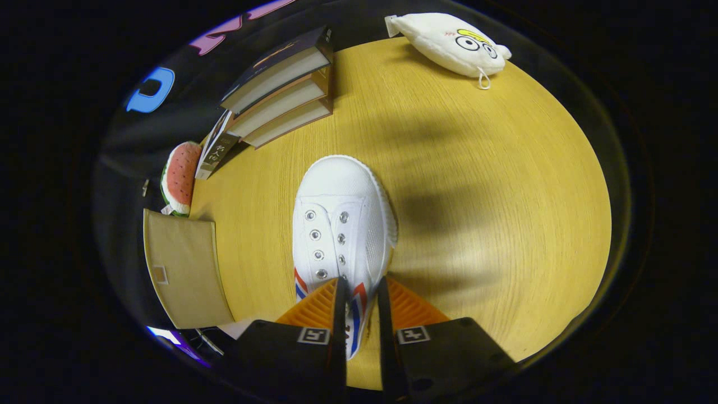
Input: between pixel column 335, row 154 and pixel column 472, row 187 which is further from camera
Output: Probably pixel column 335, row 154.
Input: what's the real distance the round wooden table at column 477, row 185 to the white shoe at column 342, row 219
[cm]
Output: Straight line: 12.6 cm.
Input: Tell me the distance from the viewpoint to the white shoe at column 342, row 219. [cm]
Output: Roughly 14.7 cm from the viewpoint.
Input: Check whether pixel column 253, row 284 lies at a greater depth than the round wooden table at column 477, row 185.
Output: Yes
